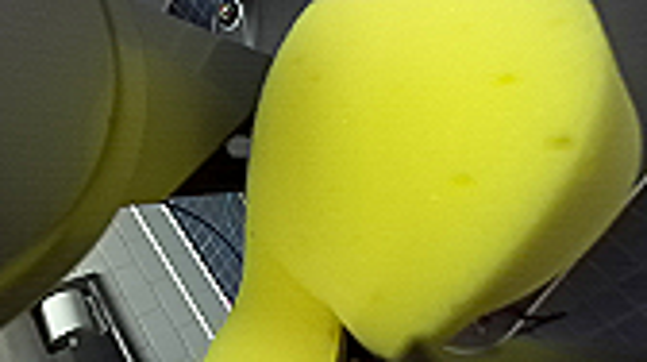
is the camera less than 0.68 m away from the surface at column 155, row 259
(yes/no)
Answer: no
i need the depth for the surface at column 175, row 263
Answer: about 1.079 m
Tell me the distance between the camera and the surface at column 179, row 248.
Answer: about 1.126 m
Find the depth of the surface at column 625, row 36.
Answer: about 0.313 m
